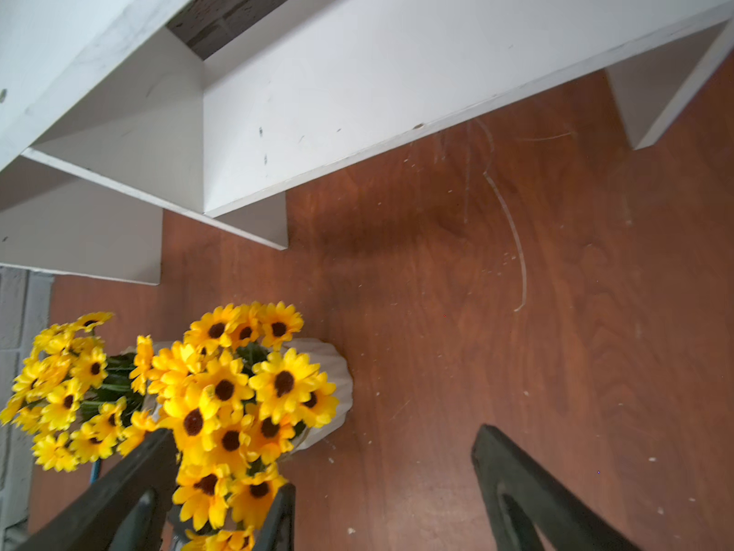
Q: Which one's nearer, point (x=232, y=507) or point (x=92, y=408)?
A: It's point (x=232, y=507).
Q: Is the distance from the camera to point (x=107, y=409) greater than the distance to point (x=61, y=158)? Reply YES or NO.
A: YES
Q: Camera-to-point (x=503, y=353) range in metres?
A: 0.262 meters from the camera.
